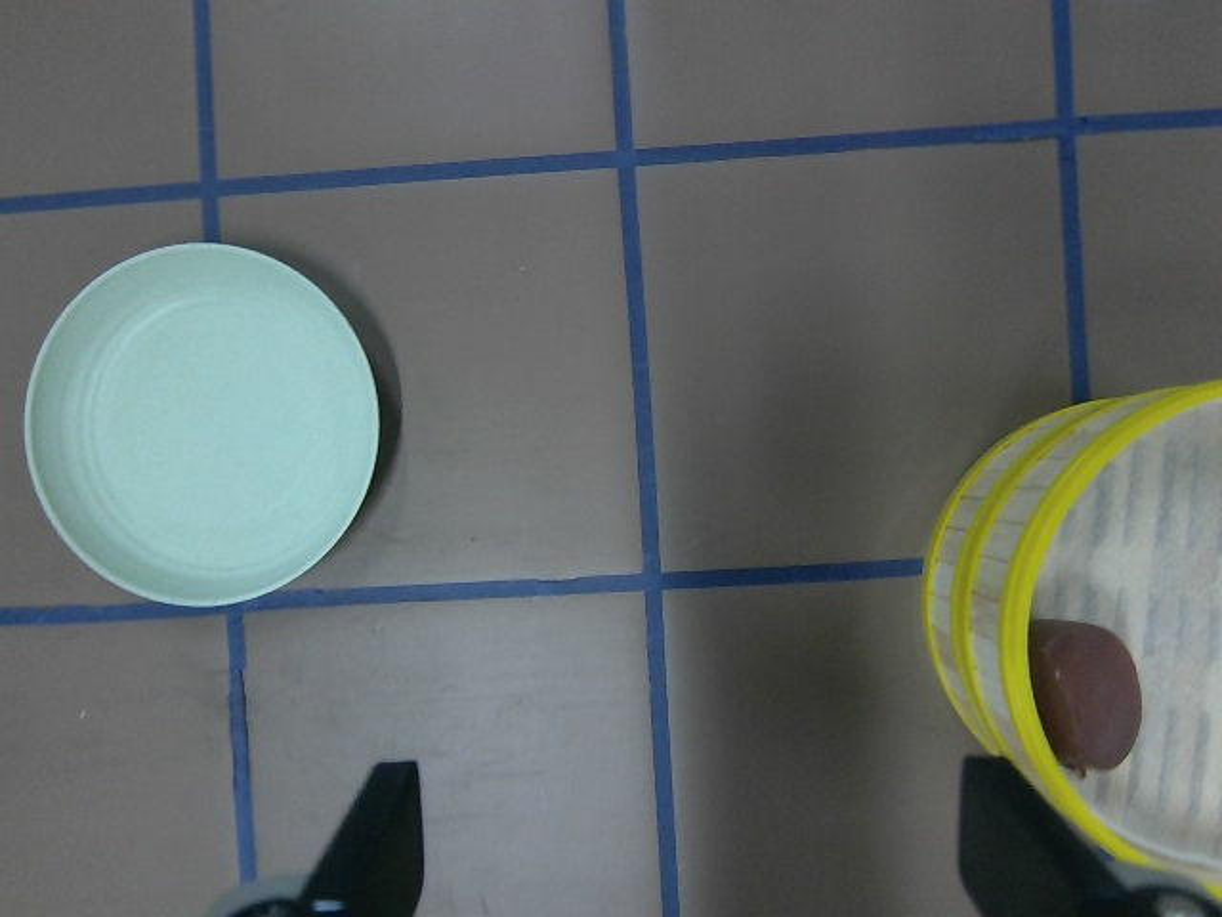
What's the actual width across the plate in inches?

7.7

